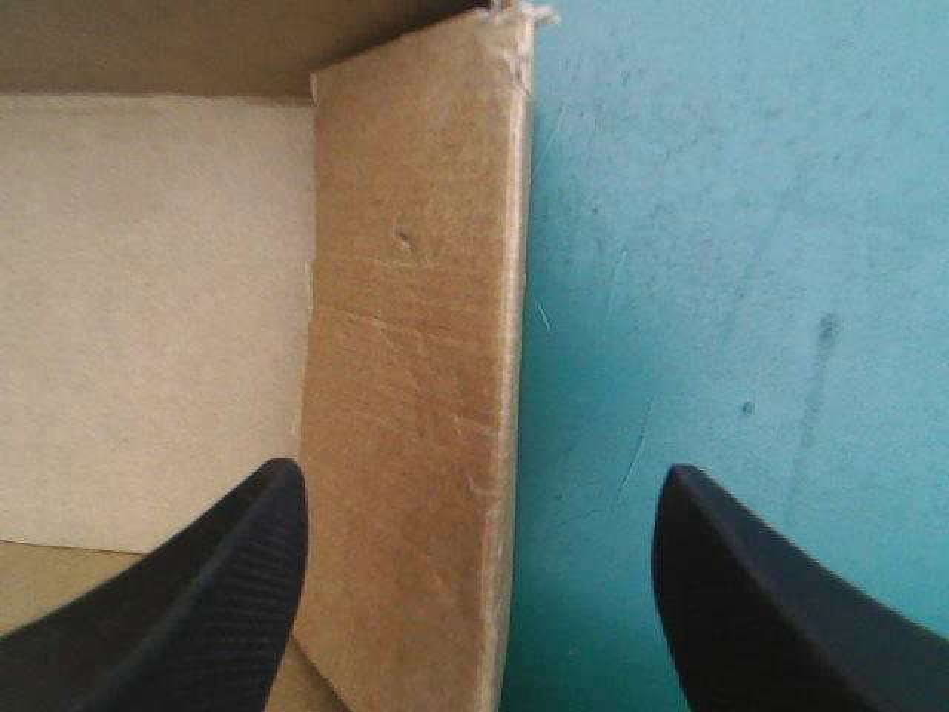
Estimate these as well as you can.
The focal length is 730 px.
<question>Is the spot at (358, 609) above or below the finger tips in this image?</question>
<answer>The spot at (358, 609) appears below the finger tips in the image.</answer>
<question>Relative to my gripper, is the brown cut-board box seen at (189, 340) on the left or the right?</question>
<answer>Looks like left.</answer>
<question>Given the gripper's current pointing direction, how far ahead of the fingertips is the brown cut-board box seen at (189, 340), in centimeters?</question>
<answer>Something like 15.6 cm.</answer>
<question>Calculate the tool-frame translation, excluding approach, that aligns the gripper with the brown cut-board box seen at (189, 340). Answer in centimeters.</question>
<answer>It's 11.0 cm to the left and 3.2 cm down.</answer>
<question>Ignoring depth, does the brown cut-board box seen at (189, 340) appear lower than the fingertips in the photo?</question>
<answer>No.</answer>
